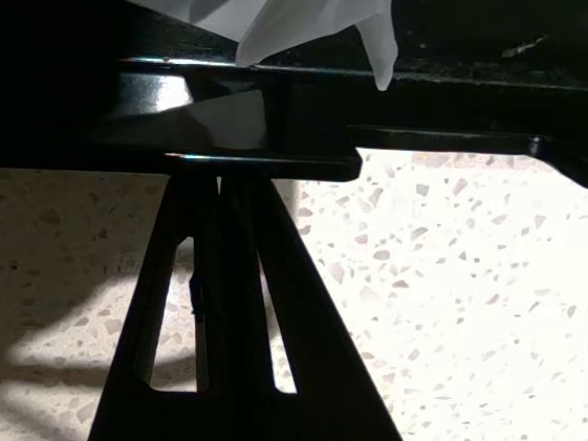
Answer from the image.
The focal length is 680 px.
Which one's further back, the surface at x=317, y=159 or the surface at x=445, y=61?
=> The surface at x=445, y=61
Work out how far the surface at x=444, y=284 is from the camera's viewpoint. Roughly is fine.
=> Approximately 8 inches
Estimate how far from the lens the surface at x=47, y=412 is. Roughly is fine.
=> Approximately 7 inches
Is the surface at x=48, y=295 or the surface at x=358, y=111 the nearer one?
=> The surface at x=358, y=111
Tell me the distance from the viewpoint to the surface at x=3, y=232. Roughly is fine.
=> Approximately 6 inches
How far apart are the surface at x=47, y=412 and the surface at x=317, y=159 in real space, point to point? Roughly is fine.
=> Approximately 5 inches
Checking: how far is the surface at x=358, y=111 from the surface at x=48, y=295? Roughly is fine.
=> Approximately 4 inches
